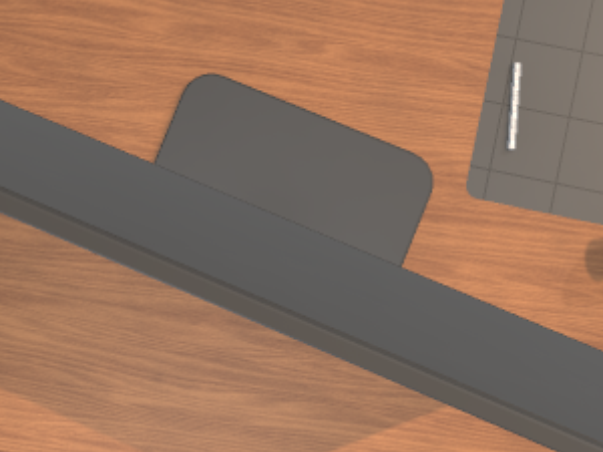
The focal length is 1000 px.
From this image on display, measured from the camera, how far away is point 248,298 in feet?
1.302

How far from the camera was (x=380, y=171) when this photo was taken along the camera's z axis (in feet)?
2.620

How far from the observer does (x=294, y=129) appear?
0.810 meters

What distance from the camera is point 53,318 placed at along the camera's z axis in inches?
33.87

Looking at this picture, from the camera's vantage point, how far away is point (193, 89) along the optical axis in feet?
2.700

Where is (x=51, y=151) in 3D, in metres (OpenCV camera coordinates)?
(-0.143, -0.044, 0.590)

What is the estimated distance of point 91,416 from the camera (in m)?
0.857

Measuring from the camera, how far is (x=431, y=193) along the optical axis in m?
0.796

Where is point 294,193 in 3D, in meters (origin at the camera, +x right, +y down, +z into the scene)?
(-0.005, -0.026, 0.811)

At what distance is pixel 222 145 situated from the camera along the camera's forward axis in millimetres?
820

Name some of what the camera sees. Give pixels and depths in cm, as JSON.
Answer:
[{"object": "monitor", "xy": [254, 246], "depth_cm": 53.6}]
